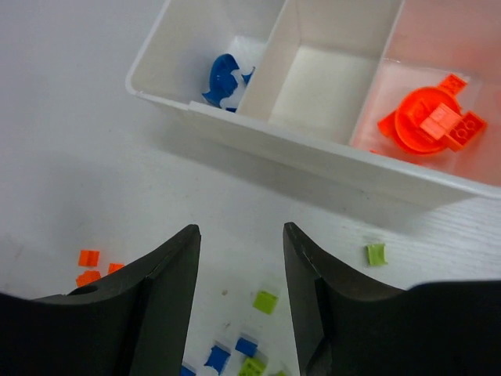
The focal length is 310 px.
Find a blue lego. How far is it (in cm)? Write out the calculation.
Pixel: (246, 346)
Edges: (237, 342), (255, 351)
Size in the image = √((255 - 237)² + (351 - 342)²) = 20 px
True size ≈ 1.7 cm
Depth = focal length · true size / size in the image = 310 · 1.7 / 20 = 26.4 cm
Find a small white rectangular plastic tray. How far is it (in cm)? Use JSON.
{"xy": [338, 63], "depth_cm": 29.1}
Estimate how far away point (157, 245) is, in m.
0.302
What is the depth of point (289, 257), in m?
0.127
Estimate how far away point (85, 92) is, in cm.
37.9
